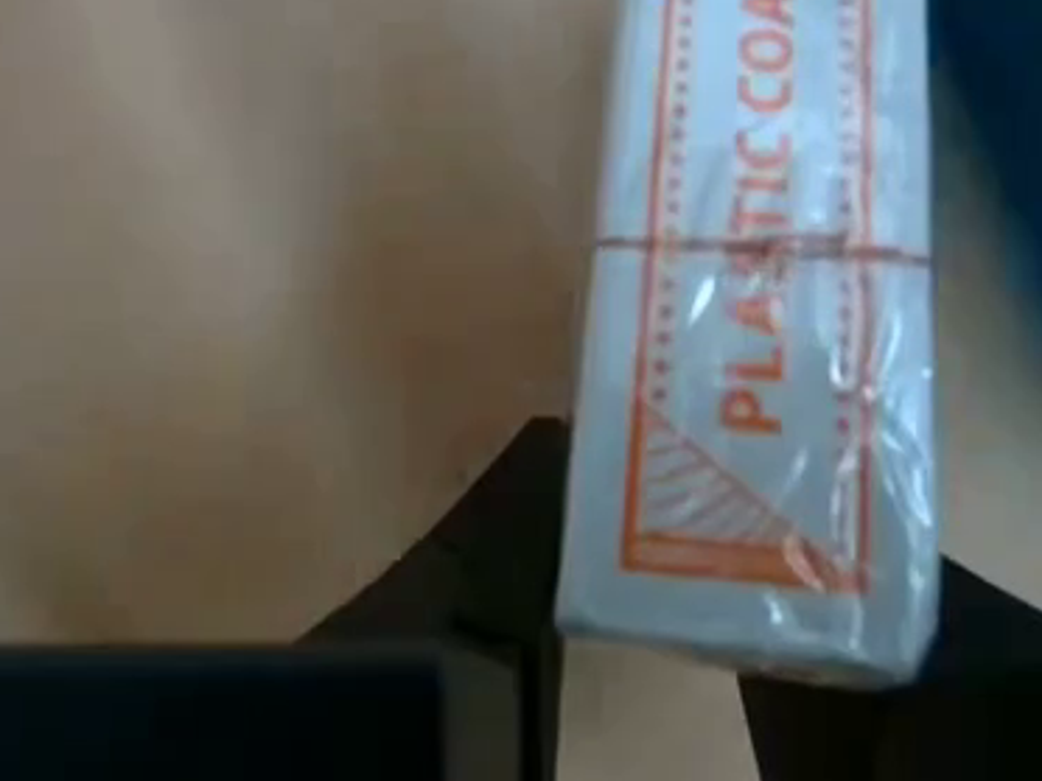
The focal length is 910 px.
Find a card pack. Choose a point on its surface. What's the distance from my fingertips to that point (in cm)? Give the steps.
Where the fingertips would meet: pixel (646, 460), depth ≈ 10.9 cm
Card pack: pixel (766, 244), depth ≈ 6.2 cm
Forward = object depth - fingertip depth = 6.2 - 10.9 = -4.7 cm
Right of the fingertips ≈ 0.4 cm
Down from the fingertips ≈ -2.3 cm
Straight-line distance = √(forward² + right² + down²) = √((-4.7)² + 0.4² + (-2.3)²) = 5.2 cm
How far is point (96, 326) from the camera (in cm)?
10.8
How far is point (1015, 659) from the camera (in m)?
0.056
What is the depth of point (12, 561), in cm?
10.1
